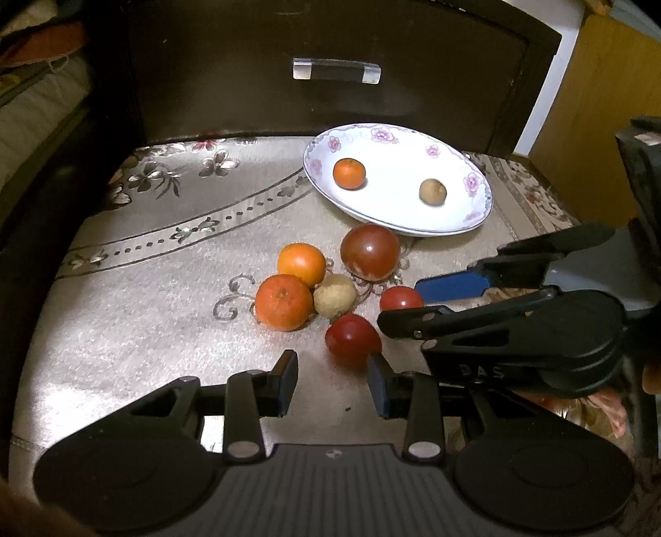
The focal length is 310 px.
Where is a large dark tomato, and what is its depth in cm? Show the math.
Position in the image: (370, 252)
Opposite edges: (340, 246), (399, 260)
Size in pixels = sqrt((399 - 340)**2 + (260 - 246)**2) = 61 px
Real size ~ 4.2 cm
Depth = focal length * real size / size in pixels = 310 * 4.2 / 61 = 21.3 cm
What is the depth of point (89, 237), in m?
0.215
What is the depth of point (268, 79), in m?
0.265
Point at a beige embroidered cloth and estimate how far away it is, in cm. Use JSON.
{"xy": [145, 289], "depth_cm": 19.5}
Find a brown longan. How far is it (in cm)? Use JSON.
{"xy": [433, 191], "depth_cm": 26.4}
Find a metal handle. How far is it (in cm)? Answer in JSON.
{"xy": [336, 71], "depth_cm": 25.2}
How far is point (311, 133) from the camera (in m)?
0.327
